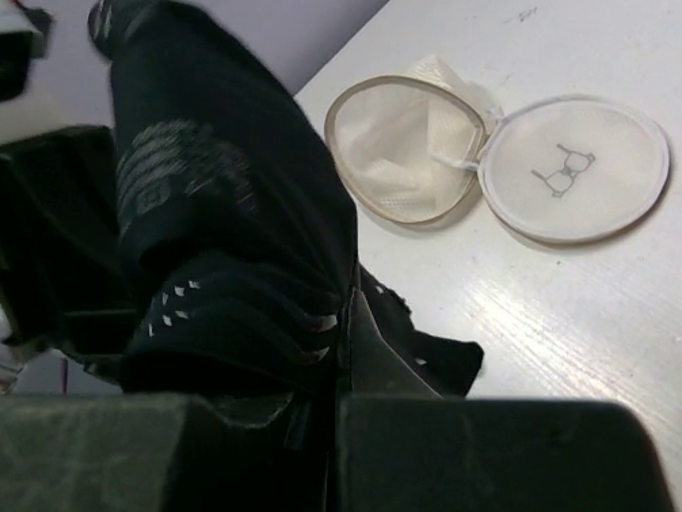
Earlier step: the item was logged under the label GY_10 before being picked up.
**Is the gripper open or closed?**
The gripper looks closed, with its jaws together on the dark fabric.

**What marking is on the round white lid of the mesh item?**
It has a simple grey outline drawing of a bra.

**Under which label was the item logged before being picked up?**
GY_10

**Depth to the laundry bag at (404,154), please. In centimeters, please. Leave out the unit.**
56.9

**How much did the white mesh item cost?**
Can't tell from the photo.

